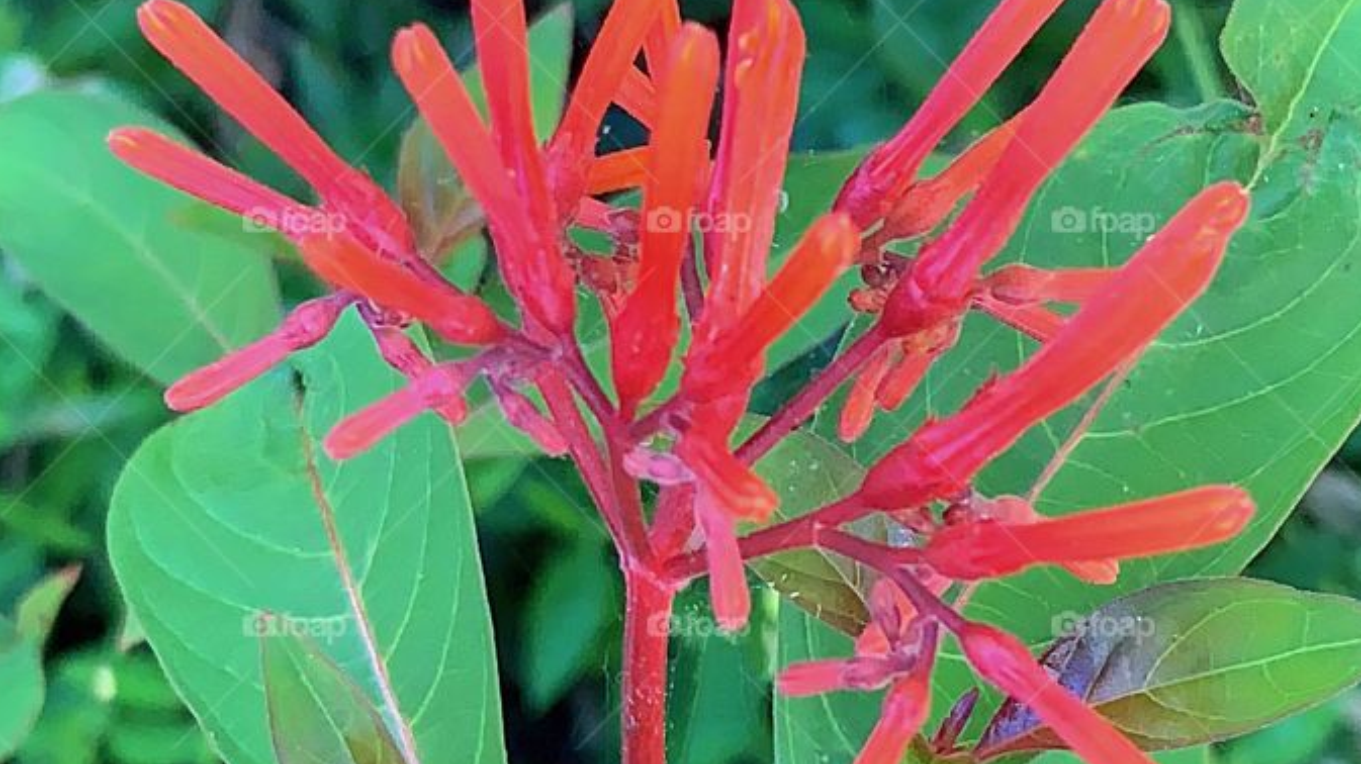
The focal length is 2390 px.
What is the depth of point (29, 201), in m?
0.230
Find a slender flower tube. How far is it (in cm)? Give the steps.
Position in the image: (1066, 354)
Edge pixels: (870, 506), (1248, 205)
Size in pixels = sqrt((1248 - 870)**2 + (506 - 205)**2) = 483 px
Physical size ~ 2.7 cm
Depth = focal length * physical size / size in pixels = 2390 * 2.7 / 483 = 13.4 cm
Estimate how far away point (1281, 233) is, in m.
0.188
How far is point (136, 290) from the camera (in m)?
0.229
